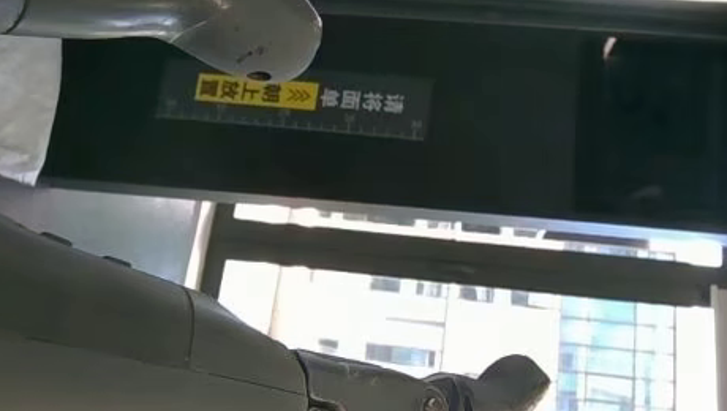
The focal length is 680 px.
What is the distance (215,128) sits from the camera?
1.561 ft

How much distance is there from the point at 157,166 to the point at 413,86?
0.19 meters

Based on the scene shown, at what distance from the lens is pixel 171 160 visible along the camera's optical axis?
18.83 inches

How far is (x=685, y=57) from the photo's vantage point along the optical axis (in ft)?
1.39

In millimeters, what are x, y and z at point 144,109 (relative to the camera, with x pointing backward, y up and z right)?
(-486, 67, -154)

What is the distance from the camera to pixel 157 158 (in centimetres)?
48.0

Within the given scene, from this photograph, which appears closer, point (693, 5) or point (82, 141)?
point (82, 141)

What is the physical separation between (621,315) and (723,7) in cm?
96.3

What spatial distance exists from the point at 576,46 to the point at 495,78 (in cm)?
5.5

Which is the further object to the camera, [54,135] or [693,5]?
[693,5]

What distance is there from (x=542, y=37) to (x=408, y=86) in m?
0.09

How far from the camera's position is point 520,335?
2.21 meters

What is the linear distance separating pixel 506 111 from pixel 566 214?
0.08m

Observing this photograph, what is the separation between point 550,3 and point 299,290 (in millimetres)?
1285

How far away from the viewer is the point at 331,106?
463mm

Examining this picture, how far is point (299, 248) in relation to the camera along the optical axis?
7.586 ft

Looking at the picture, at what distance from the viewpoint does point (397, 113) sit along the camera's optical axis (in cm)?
45.3

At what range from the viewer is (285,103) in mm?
470

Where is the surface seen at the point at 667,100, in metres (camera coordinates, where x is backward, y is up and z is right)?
(-0.420, 0.066, 0.190)

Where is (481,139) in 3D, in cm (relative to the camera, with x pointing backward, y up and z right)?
(-43.9, 4.2, 7.6)
